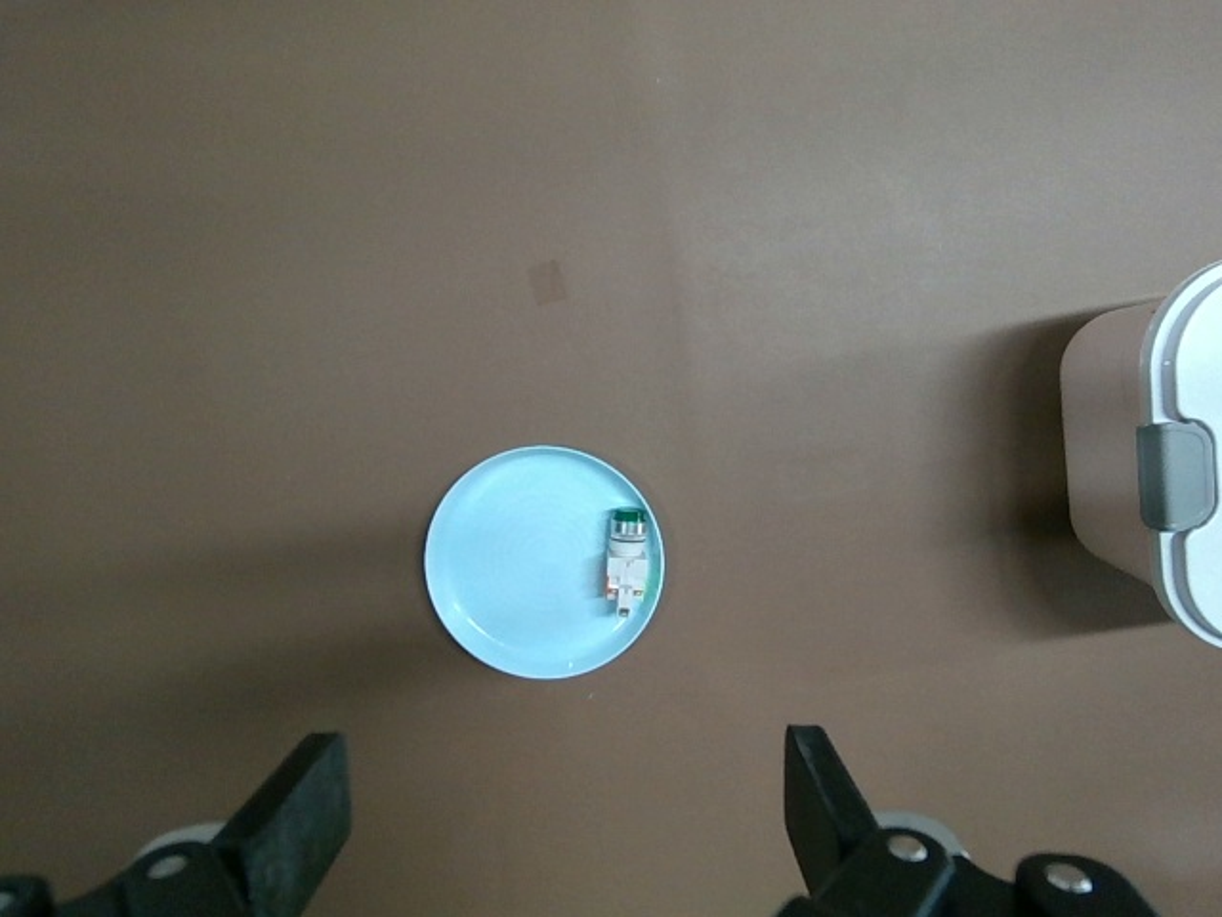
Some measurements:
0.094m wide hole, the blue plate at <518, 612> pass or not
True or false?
False
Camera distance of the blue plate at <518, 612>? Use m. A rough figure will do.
0.59m
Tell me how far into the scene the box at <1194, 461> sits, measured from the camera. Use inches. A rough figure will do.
17in
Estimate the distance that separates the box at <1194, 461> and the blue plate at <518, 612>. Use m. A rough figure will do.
0.46m
